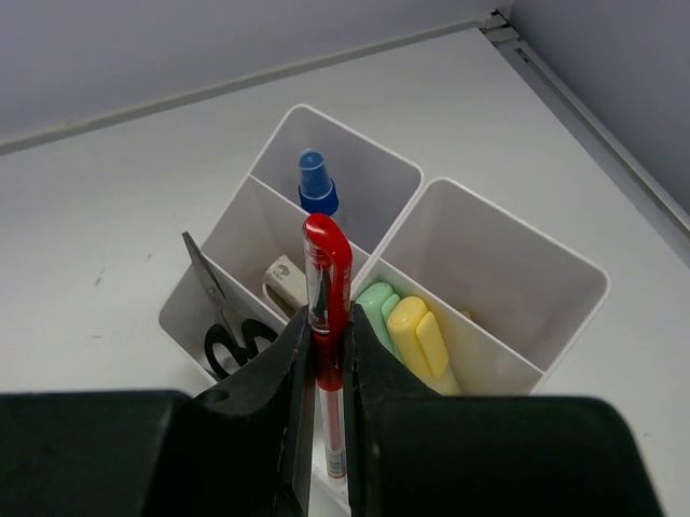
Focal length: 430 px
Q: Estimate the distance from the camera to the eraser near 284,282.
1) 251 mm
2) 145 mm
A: 1)
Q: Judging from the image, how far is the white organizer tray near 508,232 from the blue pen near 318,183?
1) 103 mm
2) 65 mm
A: 1)
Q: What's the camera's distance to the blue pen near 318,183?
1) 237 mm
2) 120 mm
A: 1)
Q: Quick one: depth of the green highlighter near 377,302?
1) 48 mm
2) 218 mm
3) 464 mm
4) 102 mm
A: 2)
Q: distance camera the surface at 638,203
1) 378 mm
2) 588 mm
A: 1)
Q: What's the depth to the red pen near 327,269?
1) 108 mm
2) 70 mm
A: 1)
